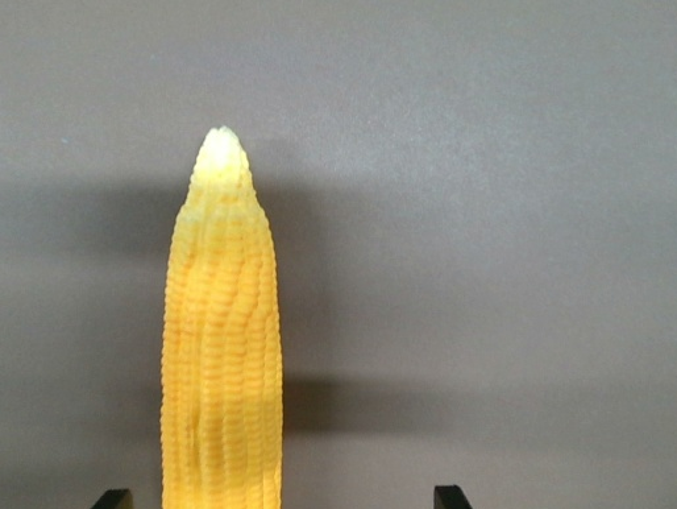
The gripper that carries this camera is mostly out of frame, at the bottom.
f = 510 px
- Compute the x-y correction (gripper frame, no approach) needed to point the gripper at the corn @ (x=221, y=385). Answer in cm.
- You'd move 2.6 cm to the left and 2.7 cm up.
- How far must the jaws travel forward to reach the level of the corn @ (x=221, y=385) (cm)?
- That'd be 3.3 cm.
